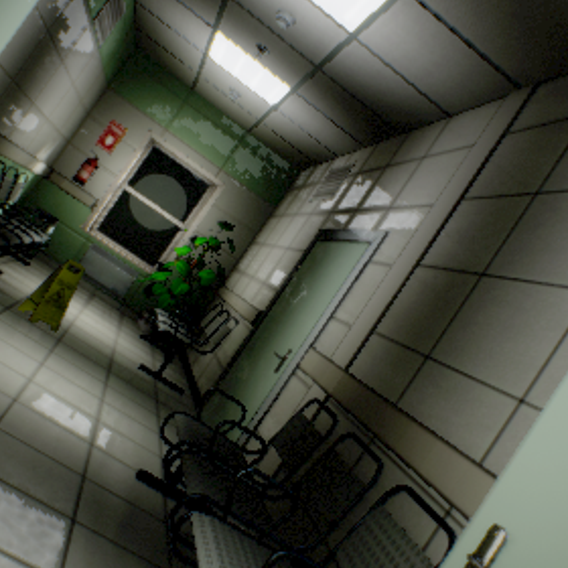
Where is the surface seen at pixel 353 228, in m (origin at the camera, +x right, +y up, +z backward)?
(0.60, 0.48, -5.62)

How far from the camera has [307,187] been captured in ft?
28.6

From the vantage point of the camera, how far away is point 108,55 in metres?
8.09

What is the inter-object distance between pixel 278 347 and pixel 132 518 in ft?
7.62

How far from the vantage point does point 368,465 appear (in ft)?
9.97

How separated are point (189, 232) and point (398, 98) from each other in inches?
195

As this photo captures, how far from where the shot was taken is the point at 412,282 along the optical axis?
385cm

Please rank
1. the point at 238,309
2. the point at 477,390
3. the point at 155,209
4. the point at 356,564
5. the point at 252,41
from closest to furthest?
the point at 356,564 < the point at 477,390 < the point at 252,41 < the point at 238,309 < the point at 155,209

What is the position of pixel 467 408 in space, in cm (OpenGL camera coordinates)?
(74, -51, -264)

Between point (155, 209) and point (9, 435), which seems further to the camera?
point (155, 209)

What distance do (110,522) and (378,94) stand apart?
4092mm

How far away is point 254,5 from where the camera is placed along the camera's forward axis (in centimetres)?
549

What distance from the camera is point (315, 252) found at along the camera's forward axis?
6155 mm

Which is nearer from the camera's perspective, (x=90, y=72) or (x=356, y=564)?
(x=356, y=564)

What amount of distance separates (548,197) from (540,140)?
586mm

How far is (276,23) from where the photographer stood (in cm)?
532

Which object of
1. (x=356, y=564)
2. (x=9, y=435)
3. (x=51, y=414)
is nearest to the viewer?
(x=356, y=564)

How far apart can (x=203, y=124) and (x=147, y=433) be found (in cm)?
602

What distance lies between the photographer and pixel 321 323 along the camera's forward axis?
4.75 meters

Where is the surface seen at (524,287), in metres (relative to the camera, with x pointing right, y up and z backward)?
(1.04, -0.01, -2.81)

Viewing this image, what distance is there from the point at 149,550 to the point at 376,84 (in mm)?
4034

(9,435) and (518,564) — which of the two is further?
(9,435)

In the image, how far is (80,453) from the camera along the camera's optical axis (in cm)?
353
